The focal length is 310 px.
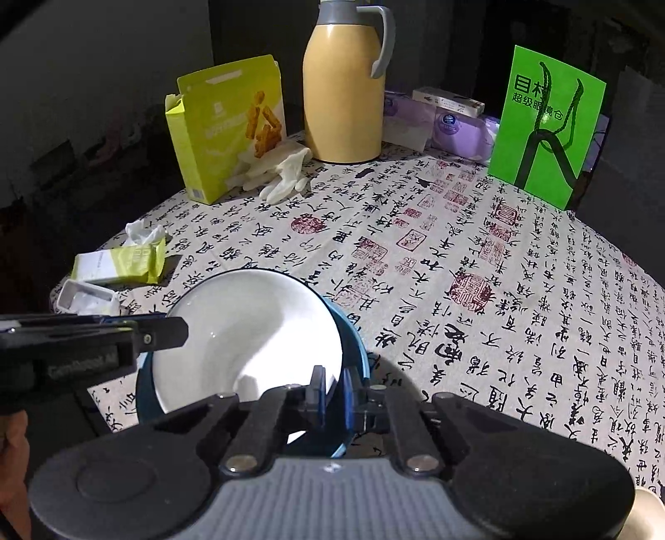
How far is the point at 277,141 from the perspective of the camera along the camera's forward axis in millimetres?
504

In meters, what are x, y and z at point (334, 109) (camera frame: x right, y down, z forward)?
(0.002, -0.315, 0.442)

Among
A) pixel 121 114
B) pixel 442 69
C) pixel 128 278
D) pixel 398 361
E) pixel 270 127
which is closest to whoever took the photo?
pixel 398 361

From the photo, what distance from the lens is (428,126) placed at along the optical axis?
0.54m

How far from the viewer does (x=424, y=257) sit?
0.35 m

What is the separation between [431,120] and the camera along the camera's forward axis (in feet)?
1.76

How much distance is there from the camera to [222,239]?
0.38 m

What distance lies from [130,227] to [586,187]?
76.8cm

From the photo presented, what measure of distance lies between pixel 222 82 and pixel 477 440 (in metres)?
0.49

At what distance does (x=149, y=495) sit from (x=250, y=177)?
46.9 cm

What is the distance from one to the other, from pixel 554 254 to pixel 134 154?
2024 mm

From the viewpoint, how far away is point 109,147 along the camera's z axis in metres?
1.35

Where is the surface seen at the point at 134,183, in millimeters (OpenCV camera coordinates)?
(-1180, -690, 1457)

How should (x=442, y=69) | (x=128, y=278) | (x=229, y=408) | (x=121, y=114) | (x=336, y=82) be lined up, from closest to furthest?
1. (x=229, y=408)
2. (x=128, y=278)
3. (x=336, y=82)
4. (x=121, y=114)
5. (x=442, y=69)

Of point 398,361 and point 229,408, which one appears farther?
point 398,361

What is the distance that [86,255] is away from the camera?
0.32 metres

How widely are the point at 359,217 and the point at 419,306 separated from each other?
15.7 cm

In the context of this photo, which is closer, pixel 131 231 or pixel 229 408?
pixel 229 408

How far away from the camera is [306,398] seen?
10.3 cm

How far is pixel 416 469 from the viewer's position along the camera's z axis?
0.175 feet

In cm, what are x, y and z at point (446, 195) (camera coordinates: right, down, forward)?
(18.2, -16.9, 45.4)

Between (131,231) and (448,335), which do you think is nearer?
(448,335)

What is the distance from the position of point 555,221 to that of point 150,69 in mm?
2683
